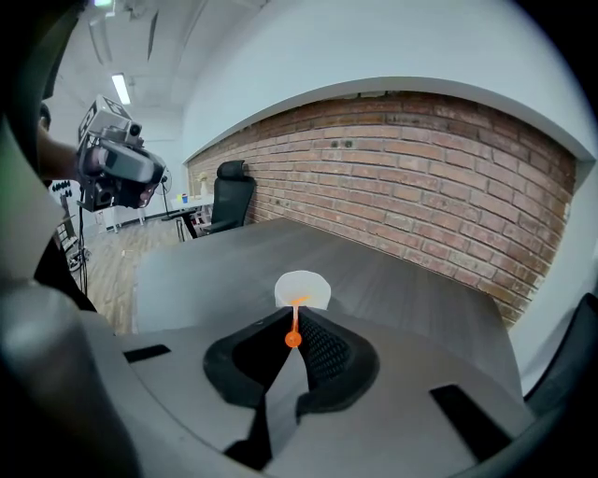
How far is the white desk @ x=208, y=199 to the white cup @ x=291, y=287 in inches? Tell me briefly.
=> Around 67.1 in, point to point.
